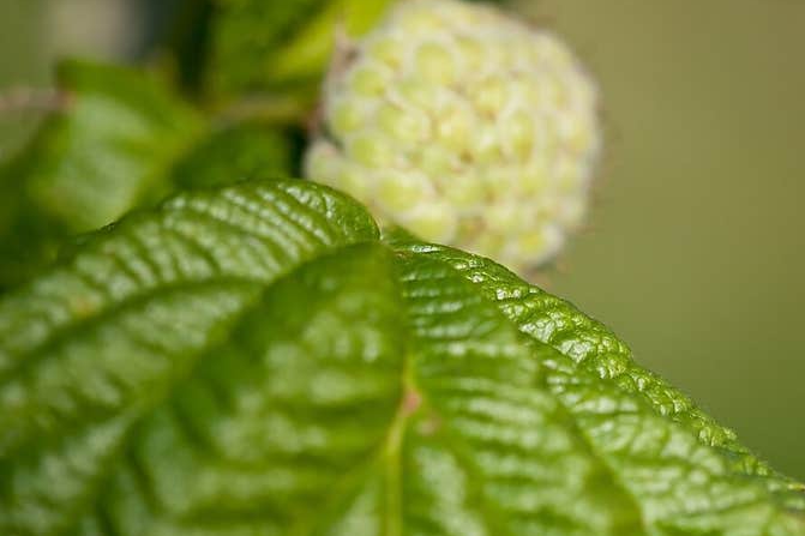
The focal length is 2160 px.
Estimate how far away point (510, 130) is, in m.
0.109
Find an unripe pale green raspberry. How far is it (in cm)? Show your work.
Position in the image: (462, 126)
Edge pixels: (340, 53), (584, 203)
Size in pixels = √((584 - 340)² + (203 - 53)²) = 286 px
Physical size ≈ 1.5 cm
Distance = focal length × physical size / size in pixels = 2160 × 1.5 / 286 = 11.3 cm
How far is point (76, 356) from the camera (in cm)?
8.7
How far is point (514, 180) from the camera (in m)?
0.110
